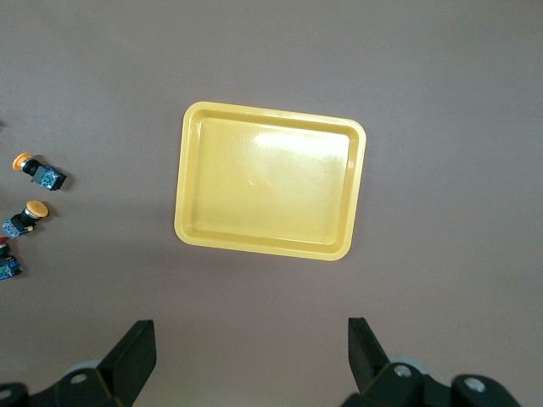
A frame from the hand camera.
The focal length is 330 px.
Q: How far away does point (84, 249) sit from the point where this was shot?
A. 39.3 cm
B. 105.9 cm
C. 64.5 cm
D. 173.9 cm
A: C. 64.5 cm
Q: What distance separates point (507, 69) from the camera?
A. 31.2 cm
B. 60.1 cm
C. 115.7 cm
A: B. 60.1 cm
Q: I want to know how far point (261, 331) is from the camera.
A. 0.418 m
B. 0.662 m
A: B. 0.662 m
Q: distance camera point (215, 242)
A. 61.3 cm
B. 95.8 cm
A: A. 61.3 cm
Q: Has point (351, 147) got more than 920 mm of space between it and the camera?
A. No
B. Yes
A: A. No
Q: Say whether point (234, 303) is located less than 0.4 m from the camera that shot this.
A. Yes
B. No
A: B. No
